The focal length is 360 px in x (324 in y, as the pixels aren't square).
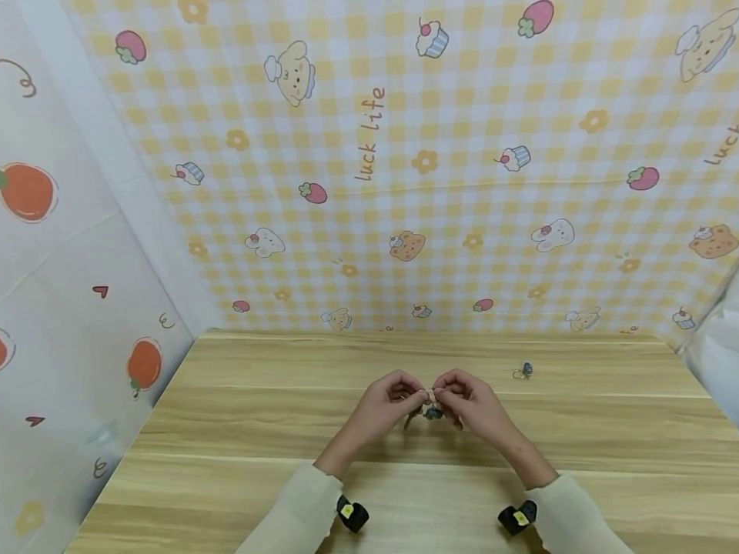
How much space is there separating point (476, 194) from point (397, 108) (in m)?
0.196

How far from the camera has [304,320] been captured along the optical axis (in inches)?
30.98

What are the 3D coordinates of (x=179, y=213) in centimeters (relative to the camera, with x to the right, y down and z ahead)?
(-33.1, -12.2, 62.1)

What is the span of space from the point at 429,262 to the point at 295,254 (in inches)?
9.87

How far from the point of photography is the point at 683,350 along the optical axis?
0.695 metres

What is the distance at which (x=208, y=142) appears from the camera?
538mm

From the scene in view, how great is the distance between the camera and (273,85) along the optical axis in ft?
1.552

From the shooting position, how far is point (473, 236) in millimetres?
635

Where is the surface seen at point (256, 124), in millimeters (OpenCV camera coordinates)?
(-162, -243, 513)

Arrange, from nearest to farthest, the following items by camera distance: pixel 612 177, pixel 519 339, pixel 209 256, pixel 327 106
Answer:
pixel 327 106, pixel 612 177, pixel 209 256, pixel 519 339

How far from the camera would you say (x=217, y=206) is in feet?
2.001

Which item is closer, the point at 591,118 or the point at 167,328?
the point at 591,118

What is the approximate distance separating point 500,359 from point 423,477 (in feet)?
0.968

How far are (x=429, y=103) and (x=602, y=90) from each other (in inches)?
8.89

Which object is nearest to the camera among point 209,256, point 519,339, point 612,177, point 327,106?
point 327,106

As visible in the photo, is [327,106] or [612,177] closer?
[327,106]

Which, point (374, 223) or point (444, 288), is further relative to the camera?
point (444, 288)

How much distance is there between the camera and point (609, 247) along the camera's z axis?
0.626 metres

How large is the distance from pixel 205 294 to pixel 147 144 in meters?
0.333

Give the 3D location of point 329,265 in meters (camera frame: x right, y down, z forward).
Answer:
(-0.077, -0.024, 0.681)

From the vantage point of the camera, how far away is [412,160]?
21.45 inches

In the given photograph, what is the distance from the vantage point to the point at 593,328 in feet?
2.444

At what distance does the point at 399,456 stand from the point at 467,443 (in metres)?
0.113
